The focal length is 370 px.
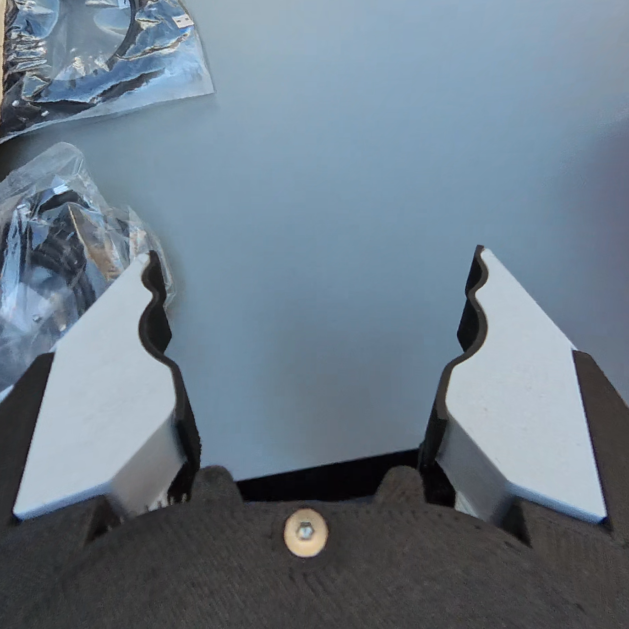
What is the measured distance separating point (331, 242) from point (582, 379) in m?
0.166

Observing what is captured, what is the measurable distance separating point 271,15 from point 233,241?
169 millimetres

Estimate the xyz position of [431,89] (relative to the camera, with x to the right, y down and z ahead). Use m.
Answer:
(0.076, -0.149, 0.224)

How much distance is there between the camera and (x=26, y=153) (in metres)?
0.255

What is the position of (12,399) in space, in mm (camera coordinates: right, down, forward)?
(-60, 16, 77)

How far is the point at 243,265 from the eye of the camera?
23.3 centimetres

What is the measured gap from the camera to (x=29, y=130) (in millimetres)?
240

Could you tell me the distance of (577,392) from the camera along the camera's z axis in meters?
0.076

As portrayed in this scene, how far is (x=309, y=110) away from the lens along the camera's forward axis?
23.4cm

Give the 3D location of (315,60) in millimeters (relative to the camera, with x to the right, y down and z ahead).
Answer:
(1, -178, 235)

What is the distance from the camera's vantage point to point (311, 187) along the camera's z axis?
0.755 feet

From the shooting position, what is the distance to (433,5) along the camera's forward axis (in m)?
0.227

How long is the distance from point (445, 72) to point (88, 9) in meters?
0.261

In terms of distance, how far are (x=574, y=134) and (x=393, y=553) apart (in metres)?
0.259

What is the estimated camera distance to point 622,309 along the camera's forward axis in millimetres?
203

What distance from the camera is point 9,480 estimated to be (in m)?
0.064
